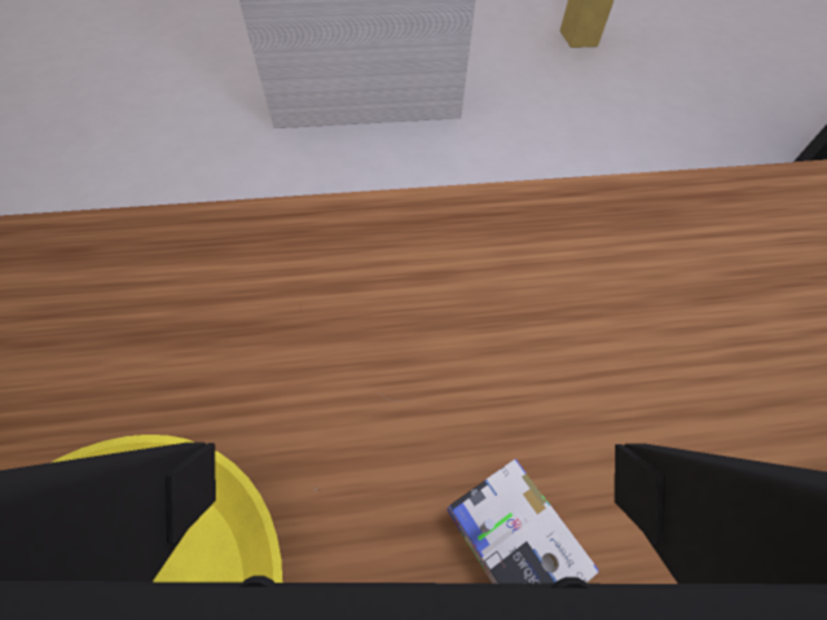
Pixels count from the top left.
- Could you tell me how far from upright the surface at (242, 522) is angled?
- Roughly 52 deg.
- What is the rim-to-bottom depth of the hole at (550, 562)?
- Roughly 0.3 in.
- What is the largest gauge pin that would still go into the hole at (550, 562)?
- Roughly 0.3 in.
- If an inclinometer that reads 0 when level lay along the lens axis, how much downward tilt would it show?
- Roughly 56 deg.
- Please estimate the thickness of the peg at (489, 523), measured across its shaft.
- Roughly 0.2 in.
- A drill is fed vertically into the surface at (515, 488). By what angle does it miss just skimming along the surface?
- Roughly 90 deg.
